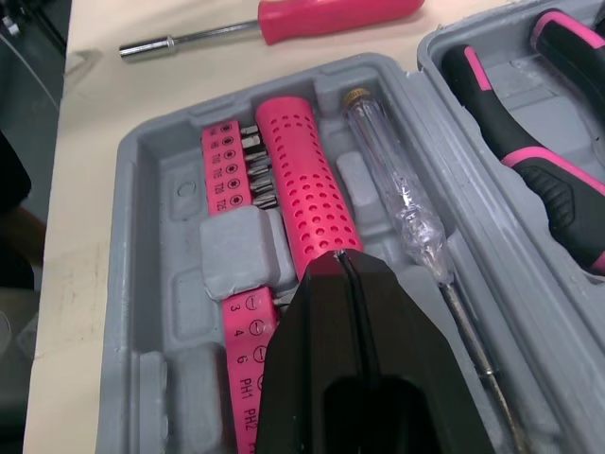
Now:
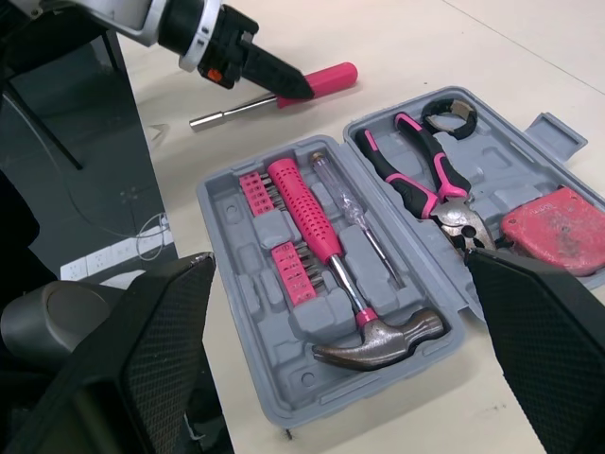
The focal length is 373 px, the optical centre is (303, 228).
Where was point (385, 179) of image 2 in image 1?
[503, 157]
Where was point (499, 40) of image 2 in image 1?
out of view
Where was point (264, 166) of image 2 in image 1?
[251, 111]
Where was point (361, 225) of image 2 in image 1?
[436, 270]
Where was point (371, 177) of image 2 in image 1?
[471, 151]
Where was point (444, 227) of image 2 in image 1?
out of view
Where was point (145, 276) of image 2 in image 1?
on the gripper
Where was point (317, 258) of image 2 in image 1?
hidden
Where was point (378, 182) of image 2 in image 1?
[488, 164]
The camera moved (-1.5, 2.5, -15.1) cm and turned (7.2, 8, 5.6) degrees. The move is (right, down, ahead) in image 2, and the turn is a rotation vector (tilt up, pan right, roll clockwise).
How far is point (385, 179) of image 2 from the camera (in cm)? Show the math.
In image 1: (503, 157)
Lens distortion: small
With the camera's turn undone = (503, 157) rotated by (-7.2, -8, -5.6) degrees = (433, 192)
Disparity in x = 433 - 385 = 48 px
Pixels from centre = 433 - 303 = 130 px
Depth = (focal length * move right - pixels from centre * move ahead) / disparity = (373 * (-1.5) - 130 * (-15.1)) / 48 = (-559.5 - (-1963)) / 48 = 1403.5 / 48 = 29.2 cm
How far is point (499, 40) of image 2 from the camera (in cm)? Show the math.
In image 1: out of view, so can't triangulate
Depth ≈ 39.5 cm
